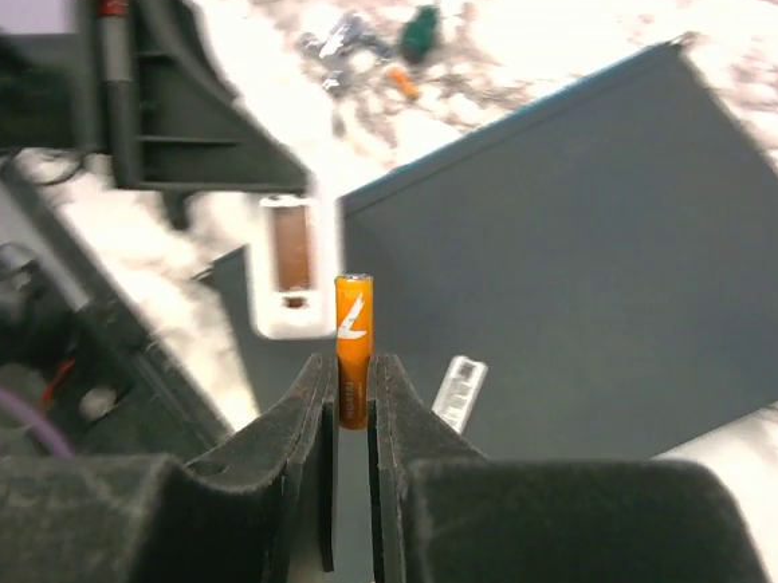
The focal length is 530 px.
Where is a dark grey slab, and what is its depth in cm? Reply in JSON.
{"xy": [604, 245], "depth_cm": 40.1}
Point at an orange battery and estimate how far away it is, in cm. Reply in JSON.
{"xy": [353, 286], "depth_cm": 13.9}
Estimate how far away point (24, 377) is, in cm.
52.4
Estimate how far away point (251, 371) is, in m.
0.43
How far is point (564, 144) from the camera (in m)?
0.43
